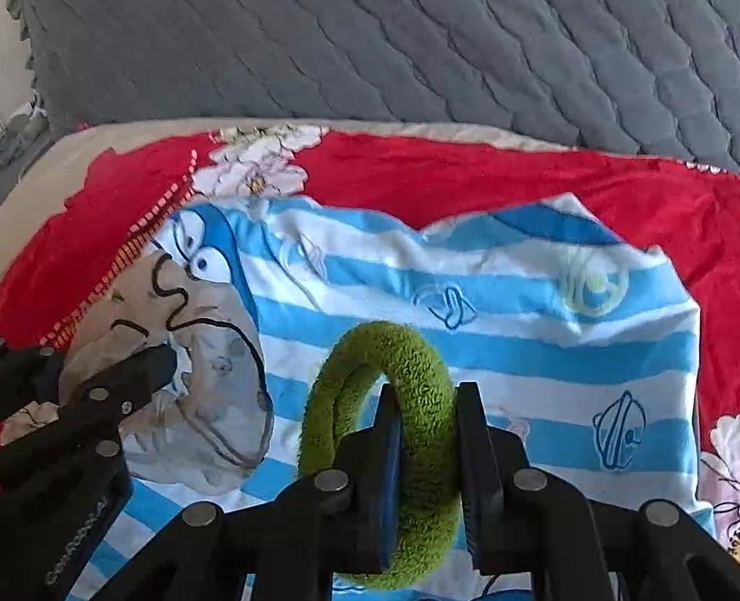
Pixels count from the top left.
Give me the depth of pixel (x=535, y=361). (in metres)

0.205 m.

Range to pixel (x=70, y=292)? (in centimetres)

28.1 cm.

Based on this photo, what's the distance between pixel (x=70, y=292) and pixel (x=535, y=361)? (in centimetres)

33.4 cm.

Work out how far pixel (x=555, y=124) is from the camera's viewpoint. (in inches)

14.1 in.

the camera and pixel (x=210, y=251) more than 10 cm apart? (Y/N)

Y.

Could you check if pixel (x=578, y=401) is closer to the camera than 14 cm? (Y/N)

N.

